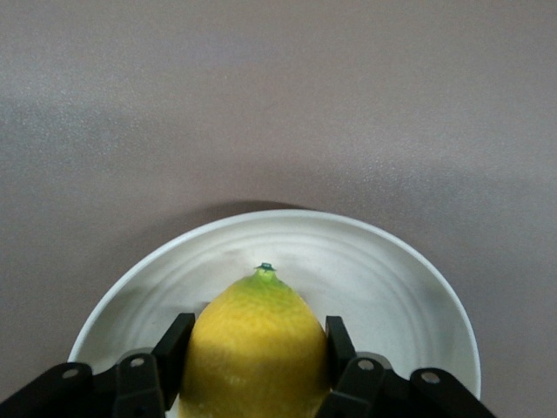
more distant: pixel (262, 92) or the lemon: pixel (262, 92)
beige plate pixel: (392, 279)
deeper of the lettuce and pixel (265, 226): no lettuce in view
